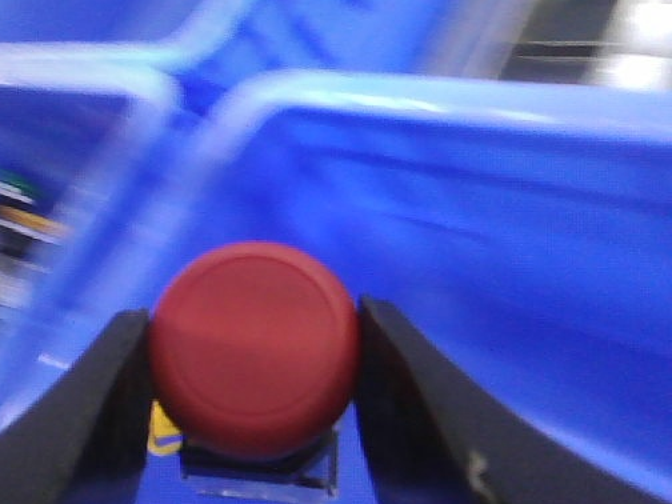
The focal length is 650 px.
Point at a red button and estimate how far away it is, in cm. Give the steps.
Pixel: (255, 324)
Opposite edges: (254, 243), (254, 459)
Apparent size = 459 − 243 = 216 px
Real size ≈ 3.4 cm
Depth = focal length × real size ÷ apparent size = 650 × 3.4 ÷ 216 = 10.2 cm
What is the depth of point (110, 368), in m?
0.09
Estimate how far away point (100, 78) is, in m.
0.33
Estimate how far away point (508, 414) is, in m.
0.08
